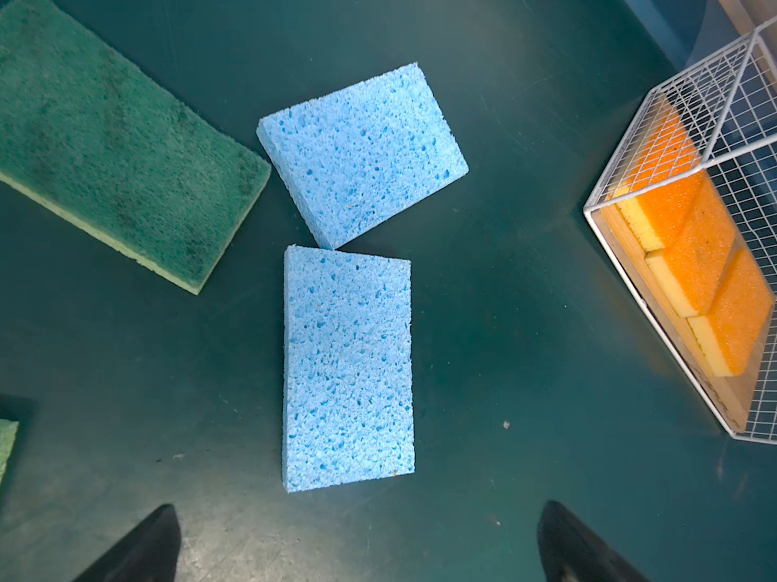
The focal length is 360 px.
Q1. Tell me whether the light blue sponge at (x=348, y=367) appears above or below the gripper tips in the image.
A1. above

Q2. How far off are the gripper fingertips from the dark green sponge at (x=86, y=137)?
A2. approximately 180 millimeters

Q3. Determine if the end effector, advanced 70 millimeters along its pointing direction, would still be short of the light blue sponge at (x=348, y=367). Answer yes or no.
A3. yes

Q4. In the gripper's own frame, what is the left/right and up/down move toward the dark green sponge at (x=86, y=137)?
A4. 121 millimeters left, 76 millimeters up

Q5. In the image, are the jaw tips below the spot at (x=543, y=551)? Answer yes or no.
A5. no

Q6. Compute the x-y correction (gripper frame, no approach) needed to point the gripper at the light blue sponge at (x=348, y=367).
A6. 6 millimeters left, 33 millimeters down

